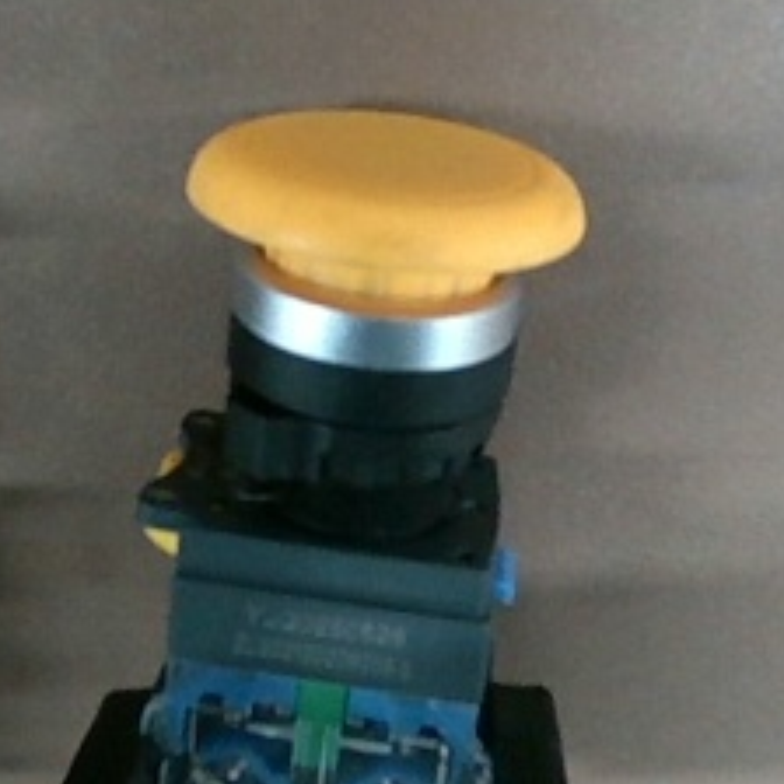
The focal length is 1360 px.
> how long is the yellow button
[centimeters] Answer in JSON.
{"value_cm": 4.0}
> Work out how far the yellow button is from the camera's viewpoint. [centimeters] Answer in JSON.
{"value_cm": 13.2}
